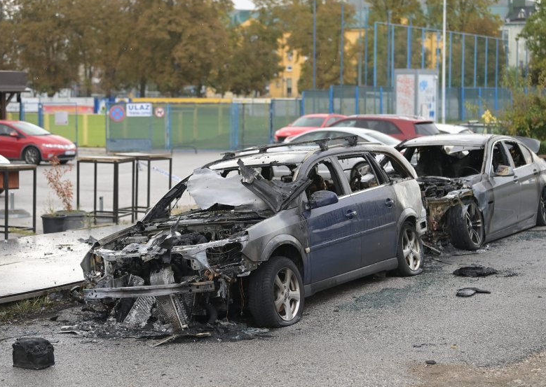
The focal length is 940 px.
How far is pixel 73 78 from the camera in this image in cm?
7398

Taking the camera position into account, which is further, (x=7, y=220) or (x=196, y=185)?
(x=7, y=220)

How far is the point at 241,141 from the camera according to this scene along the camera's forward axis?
4269 centimetres

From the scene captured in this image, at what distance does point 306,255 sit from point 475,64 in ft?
182

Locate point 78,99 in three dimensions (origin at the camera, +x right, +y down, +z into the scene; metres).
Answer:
(-15.30, -7.37, 74.11)

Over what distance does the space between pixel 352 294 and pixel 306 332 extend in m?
1.72

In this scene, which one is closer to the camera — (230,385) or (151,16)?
(230,385)

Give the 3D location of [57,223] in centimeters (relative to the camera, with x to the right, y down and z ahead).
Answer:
(-320, 45, 1403)

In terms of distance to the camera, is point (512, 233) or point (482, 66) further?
point (482, 66)

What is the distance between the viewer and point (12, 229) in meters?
14.3

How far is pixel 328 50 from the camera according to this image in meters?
73.0

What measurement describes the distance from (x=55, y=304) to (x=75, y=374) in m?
2.66

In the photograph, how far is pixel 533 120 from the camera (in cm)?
2189

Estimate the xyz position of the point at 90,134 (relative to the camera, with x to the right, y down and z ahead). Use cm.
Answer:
(-942, -304, 4877)

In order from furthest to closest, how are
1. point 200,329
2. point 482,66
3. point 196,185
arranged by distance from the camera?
point 482,66 > point 196,185 > point 200,329

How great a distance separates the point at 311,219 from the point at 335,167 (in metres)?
0.97

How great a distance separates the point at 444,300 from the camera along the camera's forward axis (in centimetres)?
888

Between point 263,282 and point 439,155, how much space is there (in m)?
6.40

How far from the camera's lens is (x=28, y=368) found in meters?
6.66

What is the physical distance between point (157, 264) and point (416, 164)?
22.0ft

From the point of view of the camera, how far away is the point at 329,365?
6.58m

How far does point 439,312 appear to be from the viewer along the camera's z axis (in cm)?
834

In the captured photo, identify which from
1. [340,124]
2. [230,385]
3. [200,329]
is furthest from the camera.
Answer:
[340,124]
